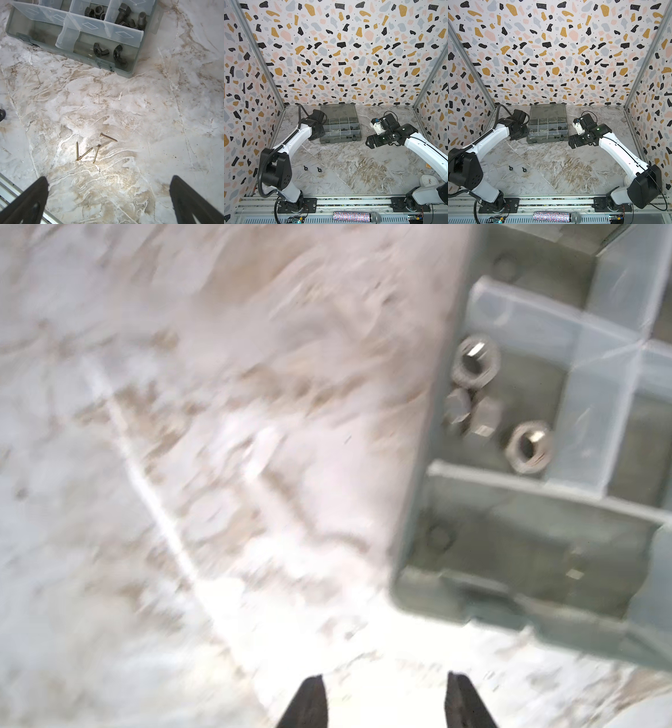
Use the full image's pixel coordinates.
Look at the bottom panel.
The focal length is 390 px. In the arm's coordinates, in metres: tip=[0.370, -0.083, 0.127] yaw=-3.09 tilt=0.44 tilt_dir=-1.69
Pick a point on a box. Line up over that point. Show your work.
Box: pixel (514, 536)
Going straight down, the gripper lands at: (368, 571)
Gap right in the picture ≈ 0.082 m
Gap up in the picture ≈ 0.017 m
Picture right, in the arm's axes = (cos(yaw), sin(yaw)) = (cos(-3.09), sin(-3.09)) = (-0.999, -0.052)
Picture up, in the arm's axes = (-sin(yaw), cos(yaw)) = (0.052, -0.999)
Move = gap right × picture right + gap up × picture up = 0.082 × (-0.999, -0.052) + 0.017 × (0.052, -0.999) = (-0.081, -0.021) m
New position = tip + move = (0.370, -0.083) + (-0.081, -0.021) = (0.289, -0.104) m
Length of the move = √((-0.081)² + (-0.021)²) = 0.084 m
Lined up already (within 0.02 m)? 0.084 ≥ 0.02, so no
